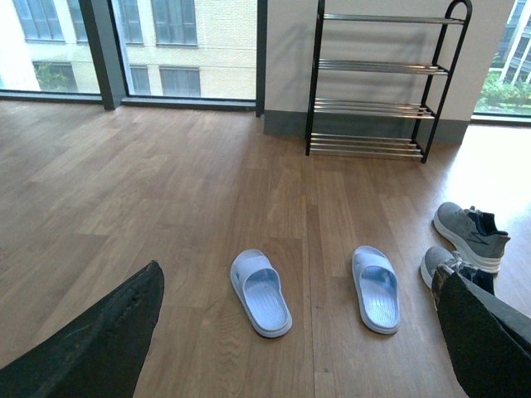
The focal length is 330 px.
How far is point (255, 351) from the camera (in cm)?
63.0
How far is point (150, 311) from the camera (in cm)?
9.0
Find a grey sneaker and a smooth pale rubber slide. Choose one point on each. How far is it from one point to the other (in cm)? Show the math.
Grey sneaker: at (470, 228), depth ≈ 84.1 cm
Smooth pale rubber slide: at (373, 273), depth ≈ 76.9 cm
Gap in the image plane ≈ 29.1 cm
Depth gap = 84.1 - 76.9 = 7.2 cm
Straight-line distance = √(gap in the image plane² + depth gap²) = √(29.1² + 7.2²) = 30.0 cm
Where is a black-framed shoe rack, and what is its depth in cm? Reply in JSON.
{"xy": [318, 141], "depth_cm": 149.5}
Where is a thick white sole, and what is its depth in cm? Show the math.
Pixel: (487, 264)
Opposite edges: (434, 224), (498, 270)
Size in the image = √((498 - 434)² + (270 - 224)²) = 79 px
Real size ≈ 19.4 cm
Distance from the camera = focal length × real size / size in the image = 330 × 19.4 / 79 = 81.0 cm
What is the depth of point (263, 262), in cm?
77.2
